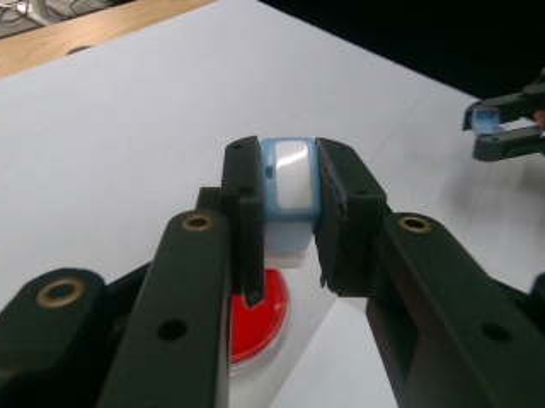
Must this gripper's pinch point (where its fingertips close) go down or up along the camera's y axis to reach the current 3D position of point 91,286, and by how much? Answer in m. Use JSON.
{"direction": "down", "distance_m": 0.019}

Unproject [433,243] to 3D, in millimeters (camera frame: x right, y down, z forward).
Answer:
(32, 8, 73)

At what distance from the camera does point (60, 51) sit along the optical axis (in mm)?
381

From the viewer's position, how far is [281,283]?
0.21m

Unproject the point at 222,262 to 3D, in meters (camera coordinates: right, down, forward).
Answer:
(-0.009, 0.011, 0.068)

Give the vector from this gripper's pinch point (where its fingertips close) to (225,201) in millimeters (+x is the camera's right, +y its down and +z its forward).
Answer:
(-12, 4, -21)

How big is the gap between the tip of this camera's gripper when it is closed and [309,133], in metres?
0.24

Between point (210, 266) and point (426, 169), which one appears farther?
point (426, 169)

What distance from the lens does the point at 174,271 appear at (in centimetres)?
6.4

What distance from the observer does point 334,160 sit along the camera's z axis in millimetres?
100

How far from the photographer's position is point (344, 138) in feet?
1.12

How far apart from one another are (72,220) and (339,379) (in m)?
0.19

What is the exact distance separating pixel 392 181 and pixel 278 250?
0.745 feet

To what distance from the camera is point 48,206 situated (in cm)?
23.4

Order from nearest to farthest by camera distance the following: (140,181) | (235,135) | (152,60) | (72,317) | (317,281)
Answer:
(72,317) < (317,281) < (140,181) < (235,135) < (152,60)

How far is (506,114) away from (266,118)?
0.638ft

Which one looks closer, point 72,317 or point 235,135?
point 72,317

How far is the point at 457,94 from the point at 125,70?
372 millimetres

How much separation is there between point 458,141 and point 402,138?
63 millimetres

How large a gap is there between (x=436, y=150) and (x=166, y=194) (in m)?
0.26

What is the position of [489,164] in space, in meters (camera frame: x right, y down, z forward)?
(0.208, -0.038, 0.360)

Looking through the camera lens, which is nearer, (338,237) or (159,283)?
(159,283)

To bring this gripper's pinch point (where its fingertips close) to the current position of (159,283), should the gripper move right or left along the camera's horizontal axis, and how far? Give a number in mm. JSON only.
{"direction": "left", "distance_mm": 20}

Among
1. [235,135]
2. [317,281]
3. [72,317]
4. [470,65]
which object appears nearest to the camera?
[72,317]

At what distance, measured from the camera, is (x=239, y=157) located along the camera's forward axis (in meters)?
0.10

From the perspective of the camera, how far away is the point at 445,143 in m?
0.37

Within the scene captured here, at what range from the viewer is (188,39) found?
41.0cm
